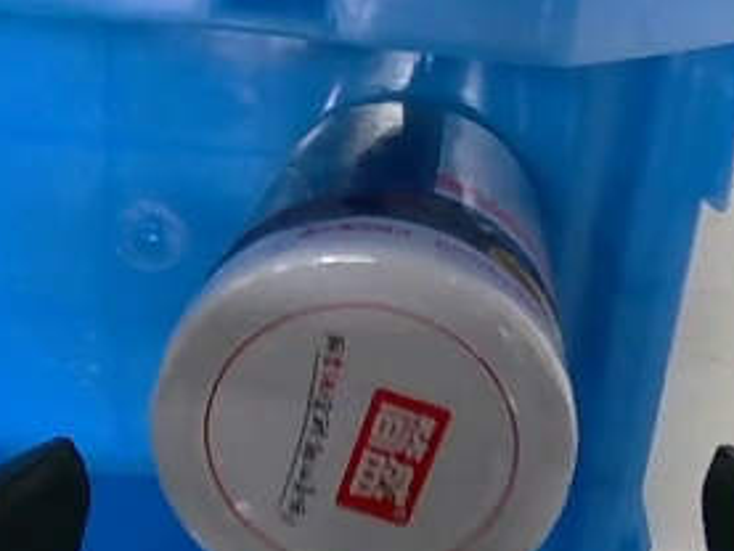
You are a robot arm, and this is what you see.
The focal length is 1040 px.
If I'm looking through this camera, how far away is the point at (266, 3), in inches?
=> 4.3 in
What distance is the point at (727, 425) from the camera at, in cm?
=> 24.6 cm
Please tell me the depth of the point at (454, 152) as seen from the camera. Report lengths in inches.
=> 7.1 in
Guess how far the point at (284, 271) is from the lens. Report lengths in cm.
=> 13.6 cm
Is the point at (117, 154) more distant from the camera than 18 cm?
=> yes
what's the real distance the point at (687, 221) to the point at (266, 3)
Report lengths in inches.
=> 3.7 in
